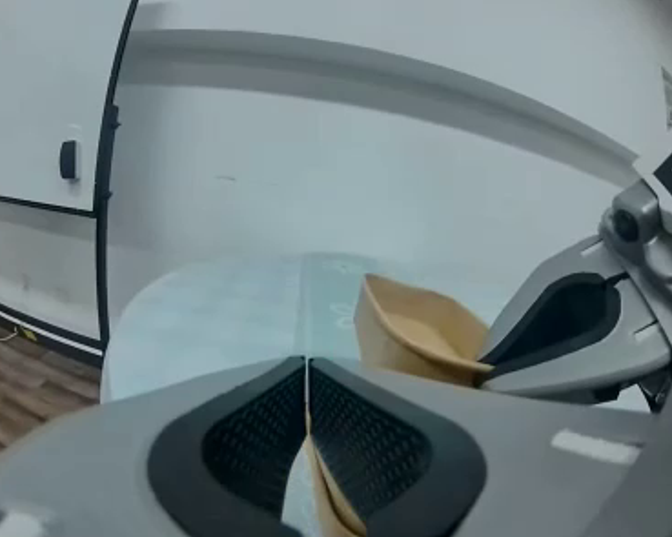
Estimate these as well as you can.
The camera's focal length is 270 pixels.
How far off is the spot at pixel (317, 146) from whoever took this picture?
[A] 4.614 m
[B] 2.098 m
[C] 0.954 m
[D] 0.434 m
[C]
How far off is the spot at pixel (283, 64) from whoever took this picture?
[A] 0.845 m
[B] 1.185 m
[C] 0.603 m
[A]
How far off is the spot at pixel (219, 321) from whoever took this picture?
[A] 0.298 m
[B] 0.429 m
[B]
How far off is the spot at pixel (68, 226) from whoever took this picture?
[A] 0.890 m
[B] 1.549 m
[A]
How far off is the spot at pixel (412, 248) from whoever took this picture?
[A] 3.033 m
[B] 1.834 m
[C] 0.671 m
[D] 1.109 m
[D]
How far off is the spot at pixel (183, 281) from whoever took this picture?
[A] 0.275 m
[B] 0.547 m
[B]
